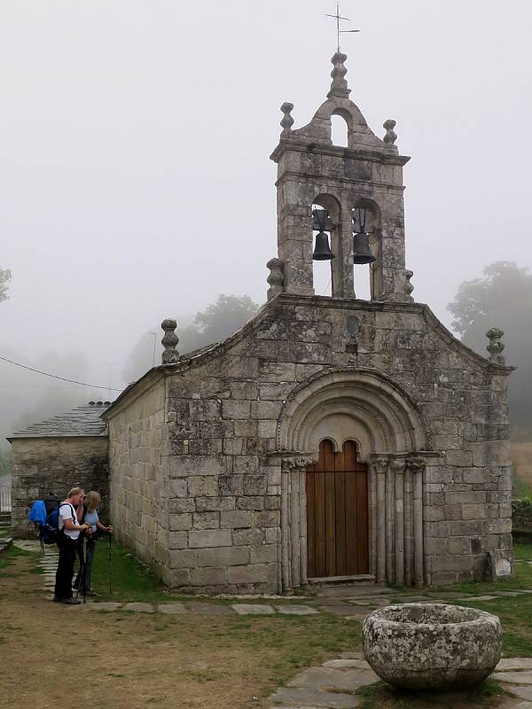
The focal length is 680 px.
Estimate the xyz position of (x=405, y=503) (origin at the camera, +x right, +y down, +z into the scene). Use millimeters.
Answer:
(2256, 2413, 11023)

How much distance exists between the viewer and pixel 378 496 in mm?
11039

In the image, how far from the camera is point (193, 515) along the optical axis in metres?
9.73

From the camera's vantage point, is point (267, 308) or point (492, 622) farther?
point (267, 308)

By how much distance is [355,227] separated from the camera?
11578mm

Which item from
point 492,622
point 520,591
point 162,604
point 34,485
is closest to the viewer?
point 492,622

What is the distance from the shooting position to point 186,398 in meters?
9.84

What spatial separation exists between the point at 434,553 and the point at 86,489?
32.2ft

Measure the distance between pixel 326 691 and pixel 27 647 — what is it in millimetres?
2982

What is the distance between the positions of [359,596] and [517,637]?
319 centimetres

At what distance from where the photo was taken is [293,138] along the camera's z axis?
11.0m

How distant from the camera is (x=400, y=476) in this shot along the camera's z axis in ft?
36.2

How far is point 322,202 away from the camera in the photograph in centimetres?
1150

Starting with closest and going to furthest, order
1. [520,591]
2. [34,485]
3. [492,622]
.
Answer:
[492,622] < [520,591] < [34,485]

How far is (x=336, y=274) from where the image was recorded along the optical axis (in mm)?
11273

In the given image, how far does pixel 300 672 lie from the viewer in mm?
5762

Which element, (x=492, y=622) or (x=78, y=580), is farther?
(x=78, y=580)

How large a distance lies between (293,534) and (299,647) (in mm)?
3784

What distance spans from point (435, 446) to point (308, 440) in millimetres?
2126

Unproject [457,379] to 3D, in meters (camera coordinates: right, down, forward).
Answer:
(3.21, 0.42, 11.40)

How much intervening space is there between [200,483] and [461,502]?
4412 mm

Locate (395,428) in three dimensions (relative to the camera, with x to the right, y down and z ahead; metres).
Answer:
(2.10, 1.20, 11.05)

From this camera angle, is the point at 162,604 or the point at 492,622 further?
the point at 162,604
